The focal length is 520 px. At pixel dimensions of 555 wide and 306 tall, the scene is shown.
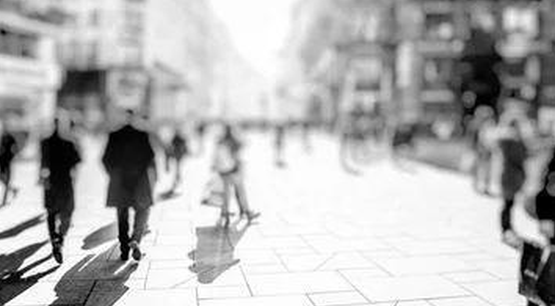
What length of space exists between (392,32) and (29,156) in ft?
106

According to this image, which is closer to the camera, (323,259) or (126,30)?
(323,259)

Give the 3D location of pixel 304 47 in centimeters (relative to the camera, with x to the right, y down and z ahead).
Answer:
(365, -1456, 7472)

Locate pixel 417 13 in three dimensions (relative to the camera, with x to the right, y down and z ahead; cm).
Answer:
(1035, -1032, 4083)

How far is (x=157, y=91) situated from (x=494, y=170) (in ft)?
120

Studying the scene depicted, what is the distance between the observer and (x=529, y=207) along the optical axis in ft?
16.1

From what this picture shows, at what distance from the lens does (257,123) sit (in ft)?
230

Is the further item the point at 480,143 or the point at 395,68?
the point at 395,68

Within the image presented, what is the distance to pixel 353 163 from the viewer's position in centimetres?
1947

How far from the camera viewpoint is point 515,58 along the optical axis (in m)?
41.5

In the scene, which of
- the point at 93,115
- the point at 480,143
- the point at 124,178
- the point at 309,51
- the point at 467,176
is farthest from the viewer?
the point at 309,51

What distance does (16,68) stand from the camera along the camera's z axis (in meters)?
24.9

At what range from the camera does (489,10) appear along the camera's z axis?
136ft

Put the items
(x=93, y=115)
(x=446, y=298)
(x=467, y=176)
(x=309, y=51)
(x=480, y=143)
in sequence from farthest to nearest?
(x=309, y=51) → (x=93, y=115) → (x=467, y=176) → (x=480, y=143) → (x=446, y=298)

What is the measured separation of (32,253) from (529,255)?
5.12 metres

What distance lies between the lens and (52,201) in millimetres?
5790

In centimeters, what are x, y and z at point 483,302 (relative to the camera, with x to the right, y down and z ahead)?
(180, 131, 465)

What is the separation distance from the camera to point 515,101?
40.7 meters

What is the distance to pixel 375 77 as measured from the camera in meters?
44.6

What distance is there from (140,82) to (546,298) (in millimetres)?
41078

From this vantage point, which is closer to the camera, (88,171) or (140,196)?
(140,196)

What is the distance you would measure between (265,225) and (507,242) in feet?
10.7

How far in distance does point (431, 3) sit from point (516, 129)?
35571mm
